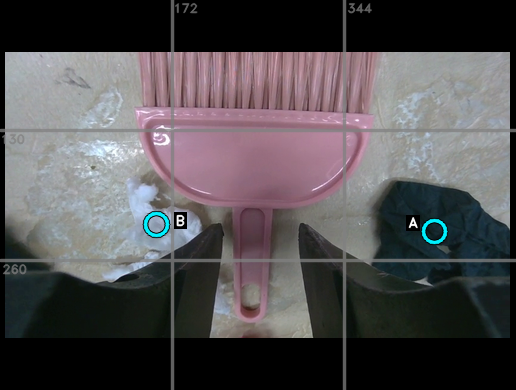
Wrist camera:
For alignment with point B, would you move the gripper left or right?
Left
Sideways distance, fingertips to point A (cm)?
9.3 cm to the right
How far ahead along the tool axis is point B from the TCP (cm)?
Roughly 1.2 cm
